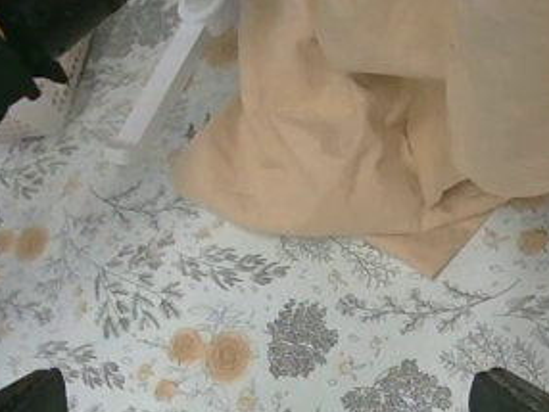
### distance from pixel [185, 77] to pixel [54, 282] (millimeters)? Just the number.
231

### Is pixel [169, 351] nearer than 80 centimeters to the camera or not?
yep

